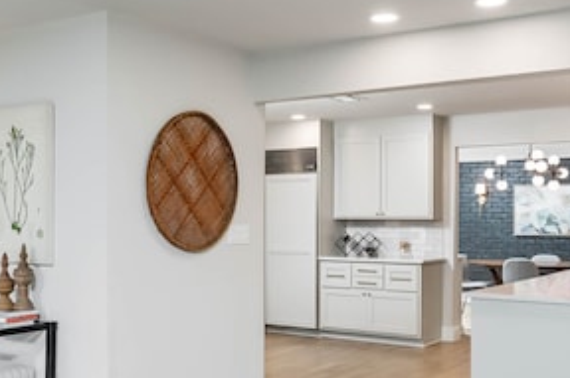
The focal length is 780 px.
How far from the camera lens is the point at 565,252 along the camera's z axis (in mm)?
10606

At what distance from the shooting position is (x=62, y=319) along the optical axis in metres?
4.18

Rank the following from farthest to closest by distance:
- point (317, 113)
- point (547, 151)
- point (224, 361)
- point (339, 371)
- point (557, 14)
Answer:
point (547, 151), point (317, 113), point (339, 371), point (224, 361), point (557, 14)

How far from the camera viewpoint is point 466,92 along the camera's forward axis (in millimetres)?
6527

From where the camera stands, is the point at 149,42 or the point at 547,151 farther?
the point at 547,151

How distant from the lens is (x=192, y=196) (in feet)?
14.9

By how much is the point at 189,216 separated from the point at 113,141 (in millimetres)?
658

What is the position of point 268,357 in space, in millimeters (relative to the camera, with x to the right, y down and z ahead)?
(-151, 1516, 6986)

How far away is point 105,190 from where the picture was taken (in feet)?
13.3

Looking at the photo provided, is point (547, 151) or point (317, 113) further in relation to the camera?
point (547, 151)

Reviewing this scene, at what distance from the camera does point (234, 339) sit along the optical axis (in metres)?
4.84

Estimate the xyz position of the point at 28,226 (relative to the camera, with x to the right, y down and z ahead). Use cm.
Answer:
(-140, 21, 431)

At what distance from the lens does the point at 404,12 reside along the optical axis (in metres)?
4.02

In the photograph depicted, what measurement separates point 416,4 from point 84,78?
174cm

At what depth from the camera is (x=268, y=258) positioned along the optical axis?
27.6 ft

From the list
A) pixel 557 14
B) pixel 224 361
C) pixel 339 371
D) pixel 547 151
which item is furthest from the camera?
pixel 547 151

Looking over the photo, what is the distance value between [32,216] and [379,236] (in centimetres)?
481

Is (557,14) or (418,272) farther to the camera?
(418,272)

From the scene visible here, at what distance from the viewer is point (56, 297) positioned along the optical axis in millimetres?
4207

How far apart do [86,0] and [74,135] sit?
0.71 meters

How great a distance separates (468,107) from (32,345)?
4750mm

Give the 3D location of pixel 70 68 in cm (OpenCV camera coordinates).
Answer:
(-114, -64, 422)

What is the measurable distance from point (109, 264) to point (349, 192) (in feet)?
15.0
